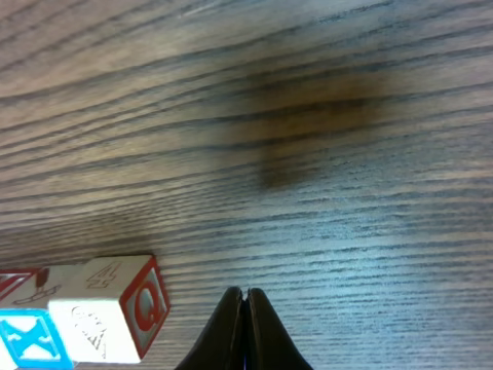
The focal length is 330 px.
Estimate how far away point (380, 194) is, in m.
0.114
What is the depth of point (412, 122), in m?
0.104
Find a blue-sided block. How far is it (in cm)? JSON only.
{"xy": [26, 327], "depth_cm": 12.8}
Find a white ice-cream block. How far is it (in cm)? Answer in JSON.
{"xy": [110, 307], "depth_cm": 11.6}
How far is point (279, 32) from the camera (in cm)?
10.2
